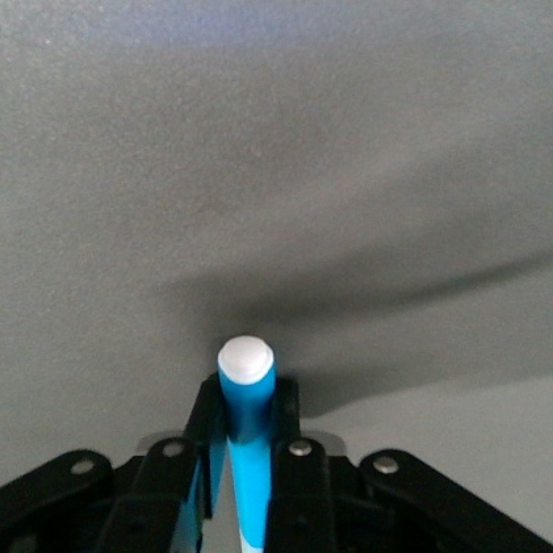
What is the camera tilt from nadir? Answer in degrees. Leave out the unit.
38

